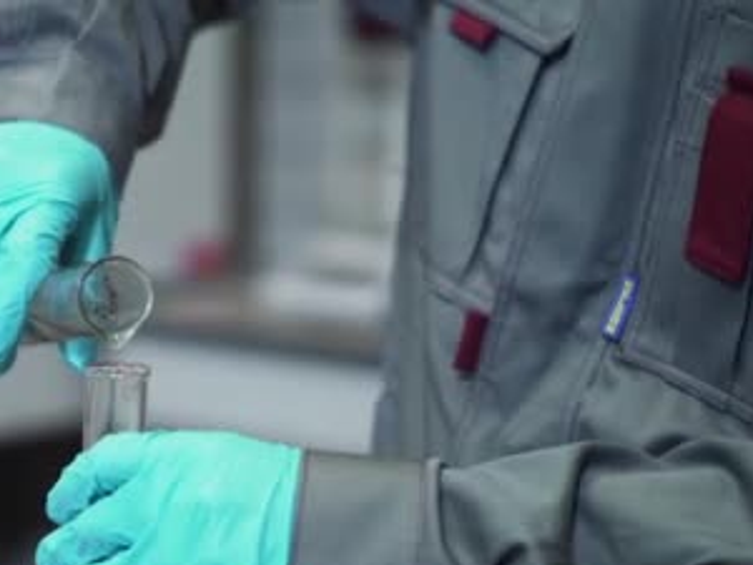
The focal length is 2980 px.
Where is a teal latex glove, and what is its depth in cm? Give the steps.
Position in the image: (174, 541)
Opposite edges: (38, 563), (292, 523)
Span in pixels = sqrt((292 - 38)^2 + (563 - 523)^2) = 257 px
True span ≈ 11.0 cm
Depth = focal length * true span / span in pixels = 2980 * 11.0 / 257 = 127.5 cm
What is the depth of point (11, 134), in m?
1.498
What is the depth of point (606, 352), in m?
1.410
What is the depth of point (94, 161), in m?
1.502
